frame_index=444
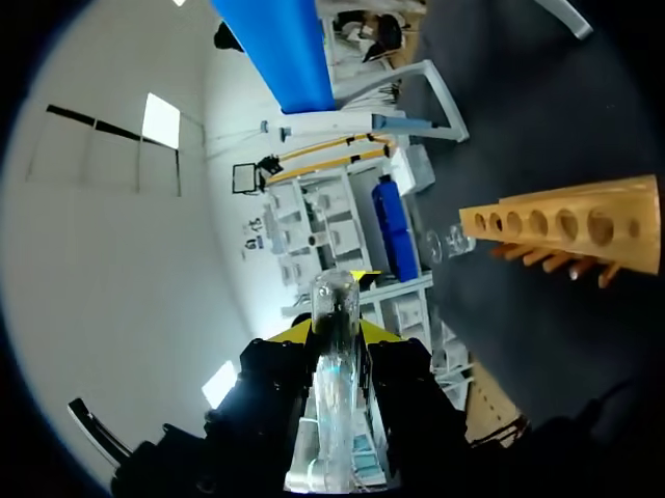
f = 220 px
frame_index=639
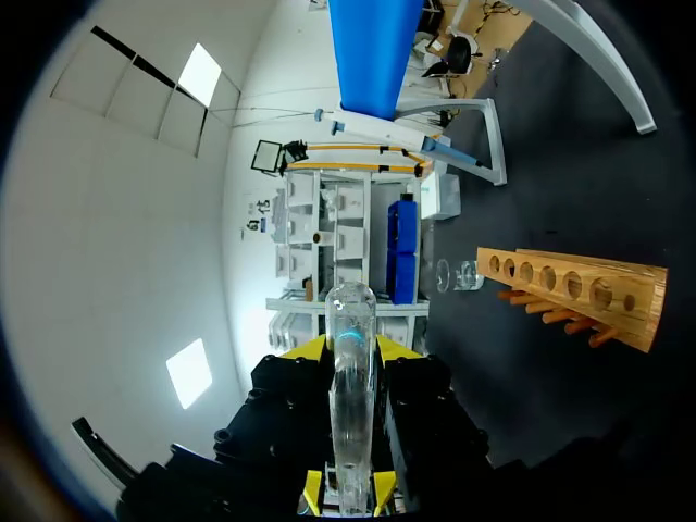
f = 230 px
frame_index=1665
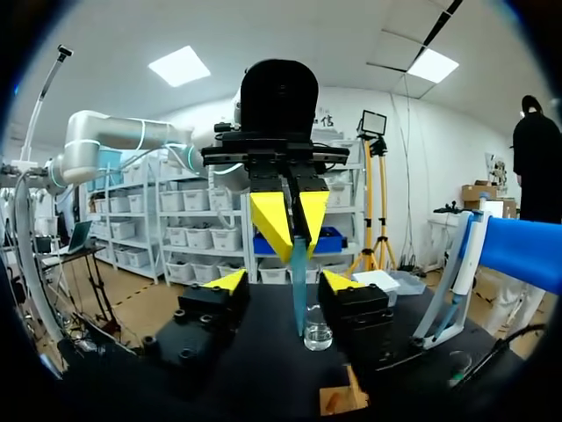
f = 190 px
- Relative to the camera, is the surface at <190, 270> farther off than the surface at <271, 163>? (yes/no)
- yes
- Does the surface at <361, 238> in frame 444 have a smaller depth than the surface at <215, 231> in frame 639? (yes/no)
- yes
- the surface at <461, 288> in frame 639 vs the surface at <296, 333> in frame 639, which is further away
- the surface at <296, 333> in frame 639
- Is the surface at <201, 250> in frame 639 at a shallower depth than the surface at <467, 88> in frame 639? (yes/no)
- no
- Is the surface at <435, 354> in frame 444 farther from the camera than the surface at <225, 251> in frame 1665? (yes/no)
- yes
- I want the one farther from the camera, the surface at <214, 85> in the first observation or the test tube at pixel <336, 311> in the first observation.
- the surface at <214, 85> in the first observation
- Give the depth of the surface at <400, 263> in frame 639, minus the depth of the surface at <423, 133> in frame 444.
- 1.55 metres
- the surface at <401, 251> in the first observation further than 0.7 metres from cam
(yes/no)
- yes
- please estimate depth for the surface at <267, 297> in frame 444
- 2.51 metres
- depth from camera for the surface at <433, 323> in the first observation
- 2.07 metres
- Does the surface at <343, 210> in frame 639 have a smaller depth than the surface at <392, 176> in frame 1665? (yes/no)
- yes
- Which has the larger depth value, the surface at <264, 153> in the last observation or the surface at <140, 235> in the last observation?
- the surface at <140, 235> in the last observation
